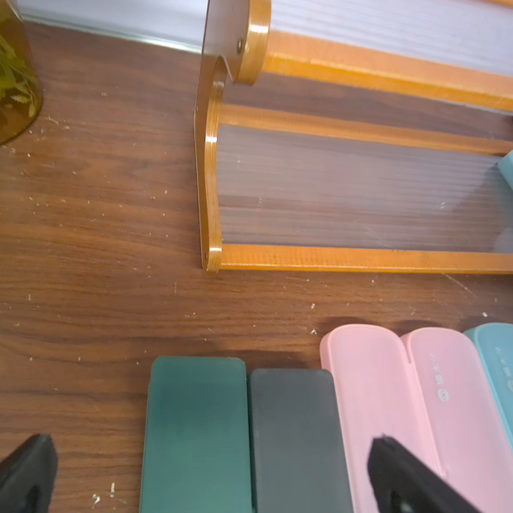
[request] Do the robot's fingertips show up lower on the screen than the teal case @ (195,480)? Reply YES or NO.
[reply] NO
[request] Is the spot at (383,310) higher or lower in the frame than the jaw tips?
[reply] higher
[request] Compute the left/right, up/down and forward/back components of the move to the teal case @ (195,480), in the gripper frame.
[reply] 1.7 cm to the left, 11.3 cm down, 5.4 cm forward
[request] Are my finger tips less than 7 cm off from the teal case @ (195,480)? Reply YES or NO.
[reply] NO
